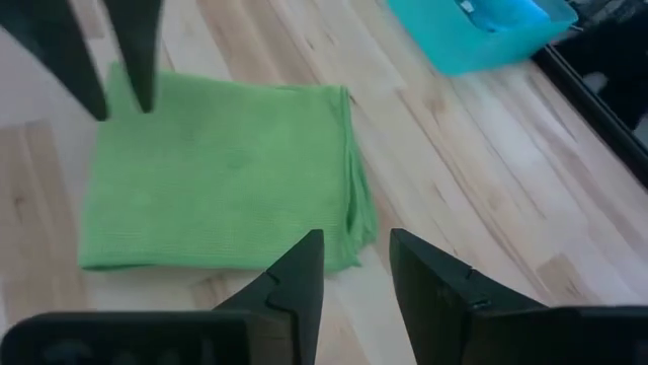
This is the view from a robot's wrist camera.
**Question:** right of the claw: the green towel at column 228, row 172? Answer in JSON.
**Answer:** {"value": false}

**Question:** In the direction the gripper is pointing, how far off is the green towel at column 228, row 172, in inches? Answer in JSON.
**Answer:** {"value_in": 5.4}

